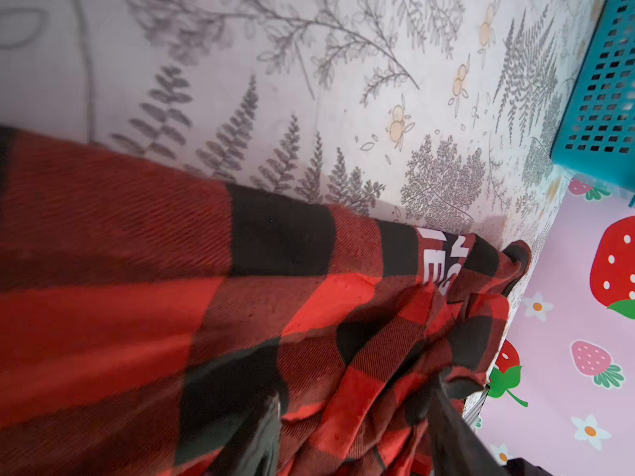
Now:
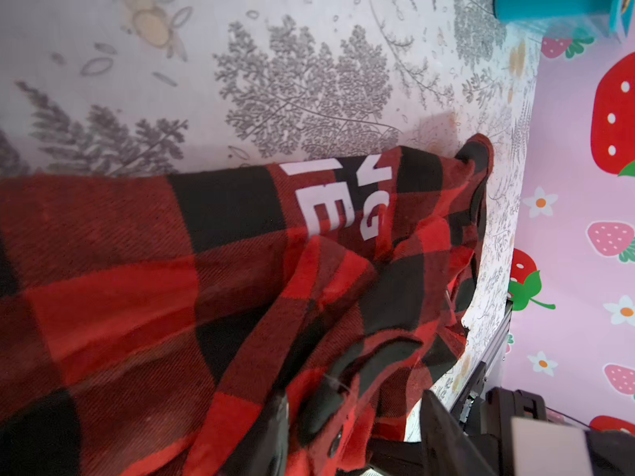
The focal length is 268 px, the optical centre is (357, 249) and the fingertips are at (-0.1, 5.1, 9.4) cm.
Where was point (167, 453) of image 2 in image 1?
[314, 408]
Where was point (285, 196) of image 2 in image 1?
[419, 252]
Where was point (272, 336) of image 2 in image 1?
[395, 341]
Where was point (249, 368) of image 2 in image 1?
[377, 357]
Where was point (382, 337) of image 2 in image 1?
[458, 371]
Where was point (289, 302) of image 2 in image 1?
[406, 322]
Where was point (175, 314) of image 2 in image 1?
[342, 311]
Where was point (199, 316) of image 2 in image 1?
[347, 317]
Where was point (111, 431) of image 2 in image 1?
[299, 379]
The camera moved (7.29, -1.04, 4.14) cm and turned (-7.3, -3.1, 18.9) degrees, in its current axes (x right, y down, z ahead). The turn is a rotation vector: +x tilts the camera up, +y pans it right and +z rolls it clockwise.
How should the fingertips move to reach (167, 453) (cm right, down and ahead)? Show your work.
Match in image 1: (314, 408)
Lens distortion: small
With the camera's turn undone = (314, 408) rotated by (7.3, 3.1, -18.9) degrees = (376, 368)
Shift in x = 376 − 167 = 209 px
Pixels from centre = 376 − 357 = 19 px
Depth = (focal length × move right − pixels from centre × move ahead) ÷ shift = (268 × 7.29 − 19 × 4.14) ÷ 209 = (1953.72 − 78.66) ÷ 209 = 1875.06 ÷ 209 = 9.0 cm
Right of the camera ≈ -6.4 cm
Down from the camera ≈ 6.4 cm
Offset = (right, down, depth) − fingertips = (-6.4, 6.4, 9.0) − (-0.1, 5.1, 9.4) = (-6.3, 1.3, -0.4) cm
If I closed now, would that point be between the fingertips? no
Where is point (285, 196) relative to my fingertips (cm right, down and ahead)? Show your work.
Match in image 1: (419, 252)
Lens distortion: small
With the camera's turn undone = (419, 252) rotated by (7.3, 3.1, -18.9) degrees = (427, 195)
Shift in x = 427 − 285 = 142 px
Pixels from centre = 427 − 357 = 70 px
Depth = (focal length × move right − pixels from centre × move ahead) ÷ shift = (268 × 7.29 − 70 × 4.14) ÷ 142 = (1953.72 − 289.8) ÷ 142 = 1663.92 ÷ 142 = 11.7 cm
Right of the camera = (x − centre x) × depth ÷ focal length = (285 − 357) × 11.7 ÷ 268 = -3.1 cm
Down from the camera = (y − centre y) × depth ÷ focal length = (196 − 249) × 11.7 ÷ 268 = -2.3 cm
Offset = (right, down, depth) − fingertips = (-3.1, -2.3, 11.7) − (-0.1, 5.1, 9.4) = (-3.0, -7.4, 2.3) cm
If I closed now, would that point be between the fingertips? no
